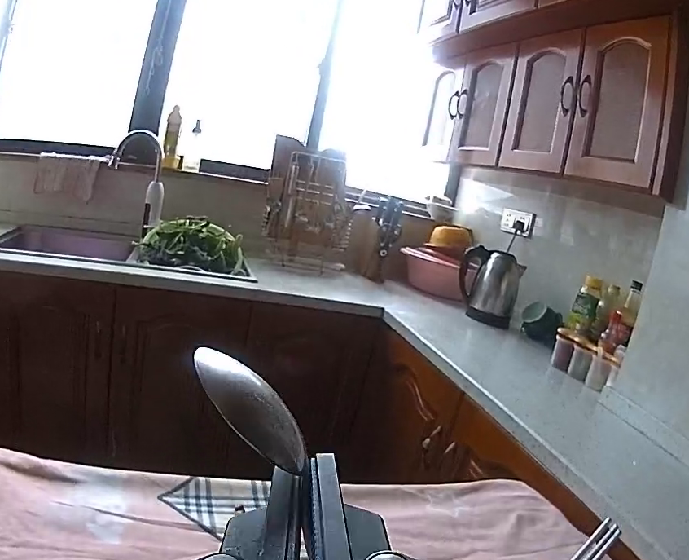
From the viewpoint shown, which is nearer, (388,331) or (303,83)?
(388,331)

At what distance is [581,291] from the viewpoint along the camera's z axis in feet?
4.247

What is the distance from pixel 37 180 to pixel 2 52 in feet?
2.009

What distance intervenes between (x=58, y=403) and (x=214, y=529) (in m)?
0.956

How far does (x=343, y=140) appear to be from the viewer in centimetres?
196.7

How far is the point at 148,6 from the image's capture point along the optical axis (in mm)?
1622

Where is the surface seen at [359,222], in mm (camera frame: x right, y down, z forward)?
(52, -197, 1706)

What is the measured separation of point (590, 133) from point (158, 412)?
129.8 centimetres

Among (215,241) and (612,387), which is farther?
(215,241)

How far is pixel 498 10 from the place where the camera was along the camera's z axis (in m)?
1.234

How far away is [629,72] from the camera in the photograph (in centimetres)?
92.7

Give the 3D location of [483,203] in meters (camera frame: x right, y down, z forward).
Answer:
(0.546, -0.308, 1.920)

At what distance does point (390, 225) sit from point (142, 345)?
0.892 meters

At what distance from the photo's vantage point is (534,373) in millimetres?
1053

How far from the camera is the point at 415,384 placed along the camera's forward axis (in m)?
1.121

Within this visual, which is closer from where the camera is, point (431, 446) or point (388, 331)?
point (431, 446)

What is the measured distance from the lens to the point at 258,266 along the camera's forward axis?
1.511 metres

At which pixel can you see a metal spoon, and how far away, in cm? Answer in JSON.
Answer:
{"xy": [252, 404], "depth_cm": 10.1}
